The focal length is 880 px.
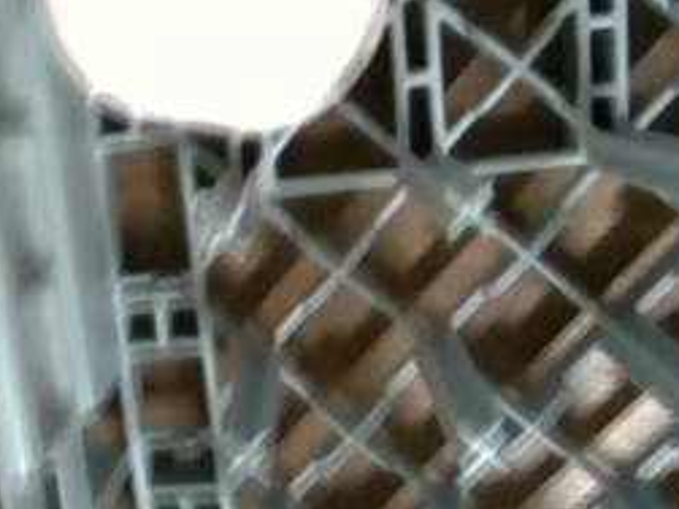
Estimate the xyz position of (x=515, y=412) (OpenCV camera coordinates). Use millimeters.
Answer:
(51, 48, 282)

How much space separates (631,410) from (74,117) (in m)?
0.19

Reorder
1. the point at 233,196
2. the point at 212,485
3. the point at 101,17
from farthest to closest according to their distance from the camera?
1. the point at 212,485
2. the point at 233,196
3. the point at 101,17

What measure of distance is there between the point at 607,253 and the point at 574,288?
0.064ft

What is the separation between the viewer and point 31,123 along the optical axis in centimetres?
20.9

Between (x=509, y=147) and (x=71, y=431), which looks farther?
(x=509, y=147)

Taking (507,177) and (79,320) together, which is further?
(507,177)

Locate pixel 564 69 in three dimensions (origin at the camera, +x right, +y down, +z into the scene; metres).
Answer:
(0.061, -0.052, 0.268)

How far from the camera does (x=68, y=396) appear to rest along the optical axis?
225mm

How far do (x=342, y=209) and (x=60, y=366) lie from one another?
103mm

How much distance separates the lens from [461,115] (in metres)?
0.27

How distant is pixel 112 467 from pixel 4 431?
9.5 centimetres

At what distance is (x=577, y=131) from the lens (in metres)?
0.27

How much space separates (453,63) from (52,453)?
15.8cm

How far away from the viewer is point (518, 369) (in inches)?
11.72

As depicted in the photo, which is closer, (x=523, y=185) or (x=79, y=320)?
(x=79, y=320)

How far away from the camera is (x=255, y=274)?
288mm

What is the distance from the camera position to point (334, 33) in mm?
191

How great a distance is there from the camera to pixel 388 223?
28.2 cm

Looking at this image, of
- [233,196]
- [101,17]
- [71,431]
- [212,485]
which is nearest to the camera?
[101,17]

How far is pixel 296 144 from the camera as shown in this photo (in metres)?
0.28

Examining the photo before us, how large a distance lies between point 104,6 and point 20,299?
70 millimetres

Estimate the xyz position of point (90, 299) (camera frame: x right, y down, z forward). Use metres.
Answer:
(-0.071, 0.013, 0.244)
